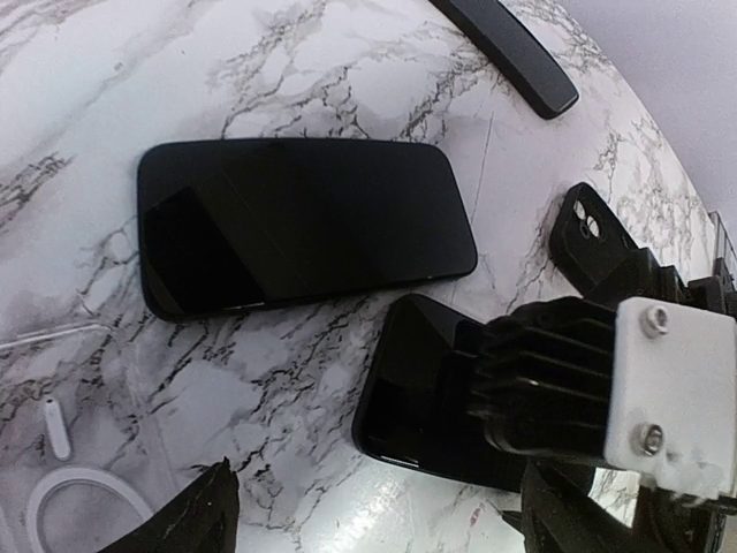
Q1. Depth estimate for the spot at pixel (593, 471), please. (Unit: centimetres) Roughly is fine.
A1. 18

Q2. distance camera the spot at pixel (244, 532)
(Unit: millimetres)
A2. 117

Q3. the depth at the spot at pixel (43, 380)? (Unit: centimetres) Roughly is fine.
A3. 10

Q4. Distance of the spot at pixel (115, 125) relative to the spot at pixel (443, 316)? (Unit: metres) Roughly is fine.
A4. 0.17

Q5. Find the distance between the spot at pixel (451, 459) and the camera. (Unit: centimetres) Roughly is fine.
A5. 15

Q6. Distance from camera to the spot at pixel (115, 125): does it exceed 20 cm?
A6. No.

